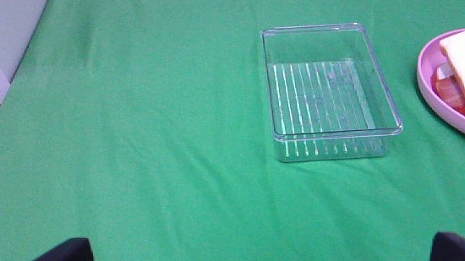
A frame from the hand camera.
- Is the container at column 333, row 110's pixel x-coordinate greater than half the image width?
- Yes
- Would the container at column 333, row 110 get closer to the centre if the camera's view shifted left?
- No
